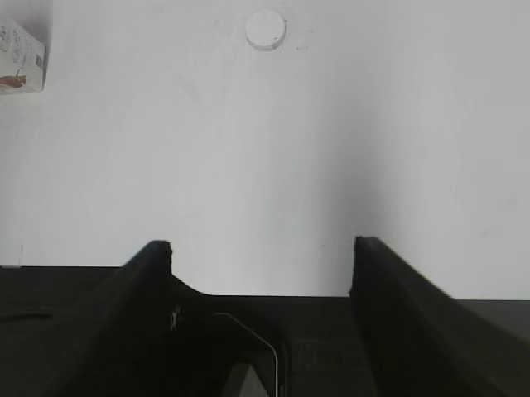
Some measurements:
In this image, the bottle sits on the gripper's left.
Pointing the fingers straight at the cap calls for a shift of 1 cm right and 5 cm up.
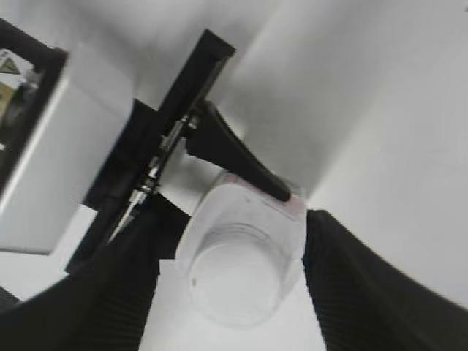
Pointing the fingers straight at the cap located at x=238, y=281 calls for a shift of 0 cm right and 3 cm down.
